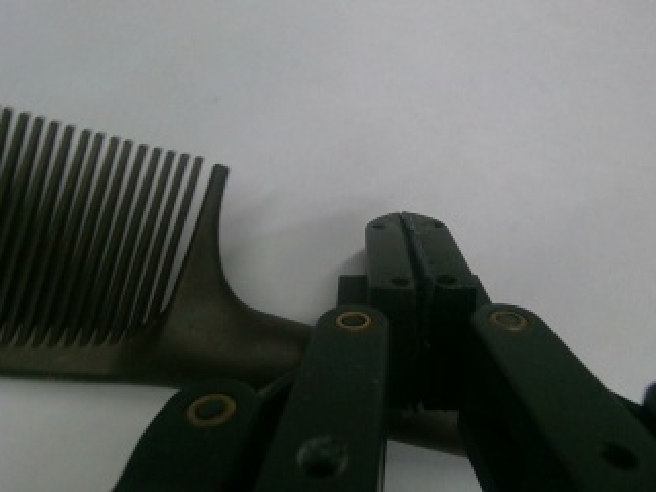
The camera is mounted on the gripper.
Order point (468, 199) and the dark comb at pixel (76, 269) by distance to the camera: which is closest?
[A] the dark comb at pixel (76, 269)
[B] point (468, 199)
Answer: A
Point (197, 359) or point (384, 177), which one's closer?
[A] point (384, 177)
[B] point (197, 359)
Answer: B
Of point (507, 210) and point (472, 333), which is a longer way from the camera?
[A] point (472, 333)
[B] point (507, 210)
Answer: B
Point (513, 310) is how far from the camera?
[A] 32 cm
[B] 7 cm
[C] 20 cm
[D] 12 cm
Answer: B
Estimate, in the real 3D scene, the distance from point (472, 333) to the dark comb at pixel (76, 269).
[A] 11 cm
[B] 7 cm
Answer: B
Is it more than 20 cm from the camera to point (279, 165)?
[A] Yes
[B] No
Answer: B
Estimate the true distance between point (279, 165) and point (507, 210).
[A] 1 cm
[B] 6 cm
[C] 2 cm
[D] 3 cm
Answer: B
